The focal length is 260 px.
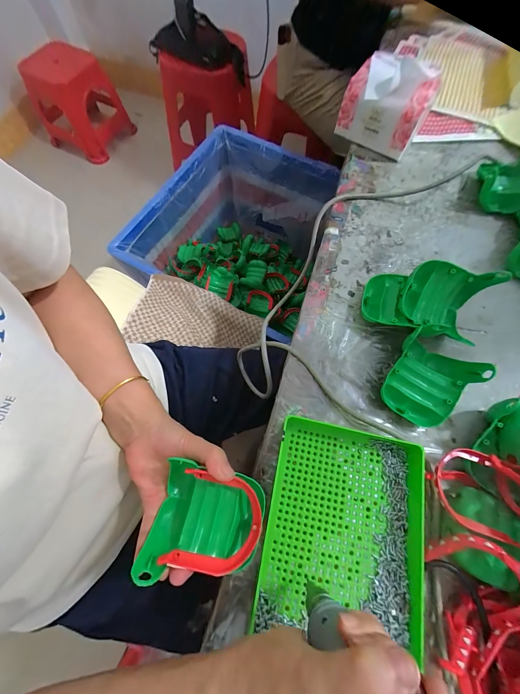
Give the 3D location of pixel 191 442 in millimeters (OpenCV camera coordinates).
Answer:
(-69, 97, 260)

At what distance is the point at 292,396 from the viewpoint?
327 millimetres

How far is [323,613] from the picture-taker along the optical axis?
0.18 metres

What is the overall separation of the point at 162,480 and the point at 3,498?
0.13 meters

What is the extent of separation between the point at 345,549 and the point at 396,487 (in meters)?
0.08

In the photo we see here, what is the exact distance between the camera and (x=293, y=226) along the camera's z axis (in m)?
0.91

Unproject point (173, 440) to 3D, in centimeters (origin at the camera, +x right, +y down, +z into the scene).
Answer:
(-8.9, 9.5, 26.3)

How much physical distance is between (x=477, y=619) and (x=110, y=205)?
2309mm

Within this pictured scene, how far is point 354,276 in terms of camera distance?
37.6cm

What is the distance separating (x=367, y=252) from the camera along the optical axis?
0.39m

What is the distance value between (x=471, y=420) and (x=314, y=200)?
80.1 cm

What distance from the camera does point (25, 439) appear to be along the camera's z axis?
0.18 meters

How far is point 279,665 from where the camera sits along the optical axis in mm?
147

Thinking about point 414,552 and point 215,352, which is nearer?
point 414,552

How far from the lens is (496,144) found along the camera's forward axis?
426mm

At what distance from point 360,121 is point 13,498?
1.972ft

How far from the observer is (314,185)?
82.1 centimetres

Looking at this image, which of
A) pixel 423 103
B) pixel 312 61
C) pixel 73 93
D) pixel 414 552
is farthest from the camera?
pixel 73 93

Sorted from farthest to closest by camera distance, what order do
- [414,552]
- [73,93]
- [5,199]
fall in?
[73,93] → [414,552] → [5,199]

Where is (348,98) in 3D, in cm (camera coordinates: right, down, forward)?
(13.3, -37.3, 38.6)

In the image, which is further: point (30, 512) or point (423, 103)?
point (423, 103)

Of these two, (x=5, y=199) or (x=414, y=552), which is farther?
(x=414, y=552)

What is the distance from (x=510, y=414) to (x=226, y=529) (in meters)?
0.32
